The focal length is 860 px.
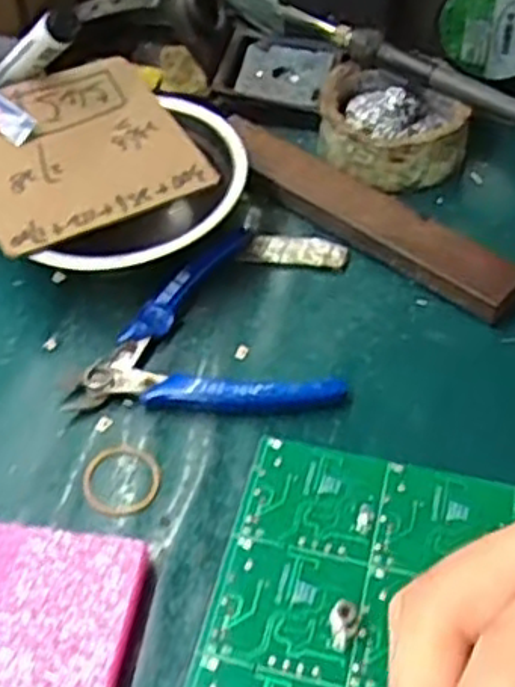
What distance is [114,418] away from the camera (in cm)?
38.4

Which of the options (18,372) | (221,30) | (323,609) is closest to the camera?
(323,609)

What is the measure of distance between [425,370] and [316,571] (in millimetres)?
113

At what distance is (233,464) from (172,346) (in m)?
0.070

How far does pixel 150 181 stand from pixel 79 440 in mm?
135

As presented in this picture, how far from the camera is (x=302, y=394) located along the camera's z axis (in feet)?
1.229

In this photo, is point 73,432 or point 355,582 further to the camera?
point 73,432

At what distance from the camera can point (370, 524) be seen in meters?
0.336

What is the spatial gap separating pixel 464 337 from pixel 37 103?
0.254 metres

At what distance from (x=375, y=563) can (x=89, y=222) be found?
0.670ft

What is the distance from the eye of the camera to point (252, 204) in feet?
1.553

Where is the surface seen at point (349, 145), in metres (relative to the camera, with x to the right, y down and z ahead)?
(0.050, -0.108, 0.461)

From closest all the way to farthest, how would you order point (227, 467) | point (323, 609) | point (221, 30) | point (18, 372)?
1. point (323, 609)
2. point (227, 467)
3. point (18, 372)
4. point (221, 30)

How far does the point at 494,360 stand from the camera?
396mm

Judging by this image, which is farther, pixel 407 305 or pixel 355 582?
pixel 407 305

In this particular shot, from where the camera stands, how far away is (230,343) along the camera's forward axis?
0.412 meters

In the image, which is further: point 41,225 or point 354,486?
point 41,225

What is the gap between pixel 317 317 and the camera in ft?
1.373

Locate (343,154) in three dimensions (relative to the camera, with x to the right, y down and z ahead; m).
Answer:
(0.047, -0.104, 0.467)

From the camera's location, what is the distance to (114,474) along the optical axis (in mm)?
367

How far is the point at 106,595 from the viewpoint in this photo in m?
0.321

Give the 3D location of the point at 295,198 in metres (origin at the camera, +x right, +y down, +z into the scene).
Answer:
(0.020, -0.078, 0.460)

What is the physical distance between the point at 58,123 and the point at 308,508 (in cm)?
24.2
